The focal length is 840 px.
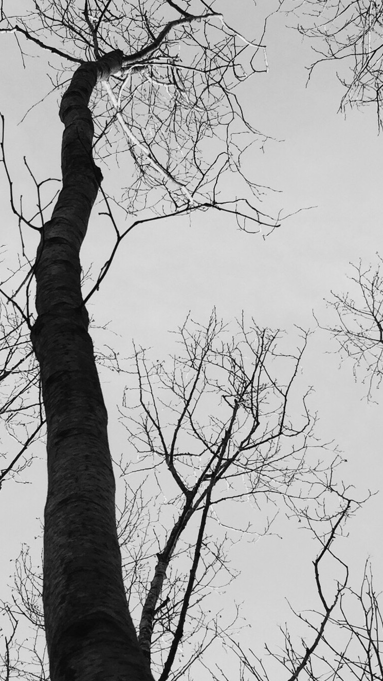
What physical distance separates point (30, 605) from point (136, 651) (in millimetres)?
6160

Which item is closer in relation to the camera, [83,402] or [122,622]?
[122,622]

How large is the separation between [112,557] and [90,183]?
1.89m

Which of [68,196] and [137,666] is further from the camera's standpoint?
[68,196]

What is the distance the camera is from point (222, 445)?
3.19 metres

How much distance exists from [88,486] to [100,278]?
726 mm

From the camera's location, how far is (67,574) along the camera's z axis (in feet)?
5.58

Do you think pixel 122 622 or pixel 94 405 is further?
pixel 94 405

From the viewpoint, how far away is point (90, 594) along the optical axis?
5.35 ft

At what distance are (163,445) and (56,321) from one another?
4.43 feet

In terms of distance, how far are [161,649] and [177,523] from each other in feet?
5.38

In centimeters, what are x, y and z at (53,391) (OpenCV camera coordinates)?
(-38, 14, 228)

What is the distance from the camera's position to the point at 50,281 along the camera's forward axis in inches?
105

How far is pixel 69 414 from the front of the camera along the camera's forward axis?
2.20m

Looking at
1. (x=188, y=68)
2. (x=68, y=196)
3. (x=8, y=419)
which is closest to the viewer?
(x=68, y=196)

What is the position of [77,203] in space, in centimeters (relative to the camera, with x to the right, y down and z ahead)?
(-43, -51, 314)

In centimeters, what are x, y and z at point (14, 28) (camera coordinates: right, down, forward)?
(-85, -147, 405)

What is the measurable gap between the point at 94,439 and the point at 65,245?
924 millimetres

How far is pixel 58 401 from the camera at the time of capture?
2248 millimetres

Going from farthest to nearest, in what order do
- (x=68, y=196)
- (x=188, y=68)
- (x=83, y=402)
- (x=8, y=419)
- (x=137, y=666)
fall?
(x=8, y=419)
(x=188, y=68)
(x=68, y=196)
(x=83, y=402)
(x=137, y=666)

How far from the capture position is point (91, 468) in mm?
2037

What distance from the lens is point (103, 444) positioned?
2149 millimetres

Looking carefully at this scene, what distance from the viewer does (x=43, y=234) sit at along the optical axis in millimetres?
2829
